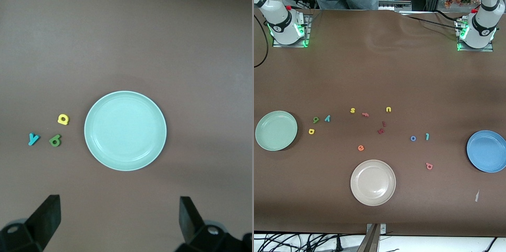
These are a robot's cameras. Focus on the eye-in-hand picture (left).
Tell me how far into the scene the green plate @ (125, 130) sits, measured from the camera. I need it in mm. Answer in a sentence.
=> The green plate @ (125, 130) has a depth from the camera of 509 mm.
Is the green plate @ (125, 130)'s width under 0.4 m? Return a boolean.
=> True
